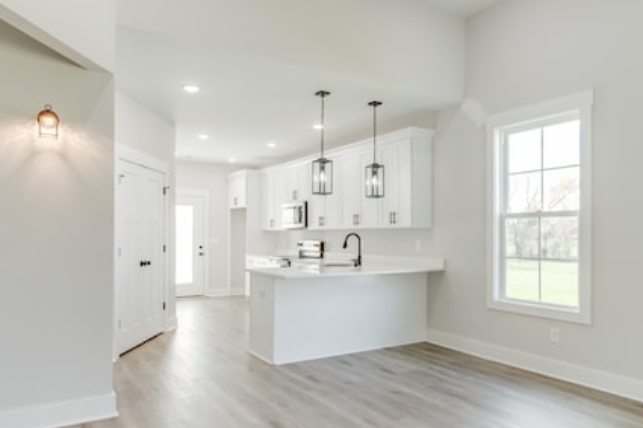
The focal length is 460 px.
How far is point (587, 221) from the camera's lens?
3.86 metres

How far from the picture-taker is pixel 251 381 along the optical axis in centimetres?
385

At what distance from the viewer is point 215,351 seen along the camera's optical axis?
4862mm

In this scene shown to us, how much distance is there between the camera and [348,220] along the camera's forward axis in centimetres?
645

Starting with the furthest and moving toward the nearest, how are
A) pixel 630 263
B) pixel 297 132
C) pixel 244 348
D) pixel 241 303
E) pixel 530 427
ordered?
pixel 241 303 → pixel 297 132 → pixel 244 348 → pixel 630 263 → pixel 530 427

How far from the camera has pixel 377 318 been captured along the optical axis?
510 cm

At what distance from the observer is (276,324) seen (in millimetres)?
4440

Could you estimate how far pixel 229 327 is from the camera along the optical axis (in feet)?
20.2

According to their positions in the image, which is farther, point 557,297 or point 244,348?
point 244,348

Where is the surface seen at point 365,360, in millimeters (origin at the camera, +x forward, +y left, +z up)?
(4569, -445, -1490)

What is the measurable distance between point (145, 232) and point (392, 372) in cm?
322

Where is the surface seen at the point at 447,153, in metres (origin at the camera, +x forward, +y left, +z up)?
(5.27, -1.44, 0.68)

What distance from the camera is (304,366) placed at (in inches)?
171

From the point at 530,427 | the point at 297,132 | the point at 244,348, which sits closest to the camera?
the point at 530,427

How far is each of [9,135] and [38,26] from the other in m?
0.81

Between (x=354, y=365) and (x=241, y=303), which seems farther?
(x=241, y=303)

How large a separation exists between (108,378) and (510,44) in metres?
4.60

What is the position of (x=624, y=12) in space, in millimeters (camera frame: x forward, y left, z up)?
(3710, -2407, 1591)

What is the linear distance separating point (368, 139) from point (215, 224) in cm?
455

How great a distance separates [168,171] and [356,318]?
122 inches

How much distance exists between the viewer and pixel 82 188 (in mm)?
3130

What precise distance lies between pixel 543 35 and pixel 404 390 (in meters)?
3.43

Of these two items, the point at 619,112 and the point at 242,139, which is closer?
the point at 619,112
